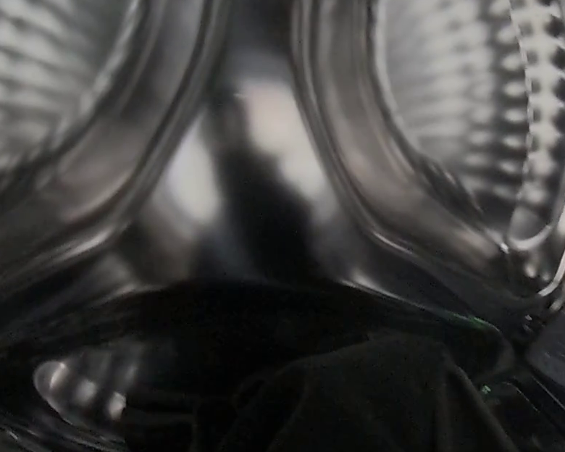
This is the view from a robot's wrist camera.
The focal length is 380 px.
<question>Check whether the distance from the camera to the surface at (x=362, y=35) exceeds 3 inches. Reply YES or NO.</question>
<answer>YES.</answer>
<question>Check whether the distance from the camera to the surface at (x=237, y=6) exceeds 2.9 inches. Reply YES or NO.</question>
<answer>YES.</answer>
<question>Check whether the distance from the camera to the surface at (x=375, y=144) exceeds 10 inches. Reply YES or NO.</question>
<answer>NO.</answer>
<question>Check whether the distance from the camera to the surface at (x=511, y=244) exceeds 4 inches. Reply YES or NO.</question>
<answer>YES.</answer>
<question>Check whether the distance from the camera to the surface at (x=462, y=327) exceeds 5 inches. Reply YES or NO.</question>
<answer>YES.</answer>
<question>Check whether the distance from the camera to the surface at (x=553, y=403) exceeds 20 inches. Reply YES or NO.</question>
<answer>NO.</answer>
